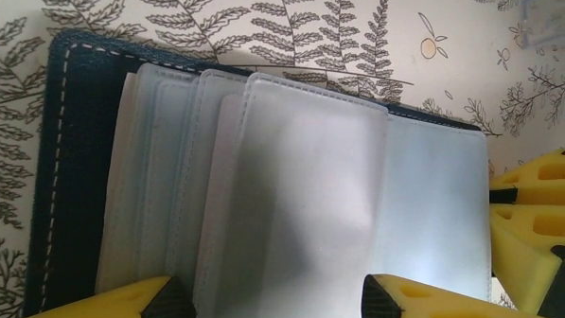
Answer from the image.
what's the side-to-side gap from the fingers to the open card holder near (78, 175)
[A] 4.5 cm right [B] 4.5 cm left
B
